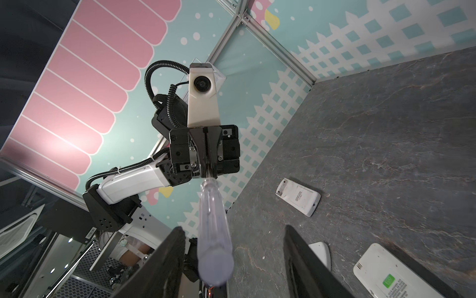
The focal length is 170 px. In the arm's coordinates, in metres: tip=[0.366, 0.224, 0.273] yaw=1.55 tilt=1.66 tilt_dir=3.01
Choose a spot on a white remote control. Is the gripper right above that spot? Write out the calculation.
White remote control: at (386, 273)
Going straight down, the gripper lands at: (232, 237)
Offset right in the picture ≈ 0.009 m
Offset up in the picture ≈ 0.079 m, after correcting for the viewing angle (in raw pixels, the point is below the landing spot)
Picture right, in the arm's axes = (cos(yaw), sin(yaw)) = (cos(1.55), sin(1.55)) = (0.021, 1.000)
Picture up, in the arm's axes = (-sin(yaw), cos(yaw)) = (-1.000, 0.021)
Move = offset right · picture right + offset up · picture up = 0.009 · (0.021, 1.000) + 0.079 · (-1.000, 0.021) = (-0.079, 0.011) m
Target = tip + move = (0.366, 0.224) + (-0.079, 0.011) = (0.287, 0.235) m
Distance to move = √((-0.079)² + 0.011²) = 0.080 m
Lined up (within 0.02 m)? 0.080 ≥ 0.02, so no
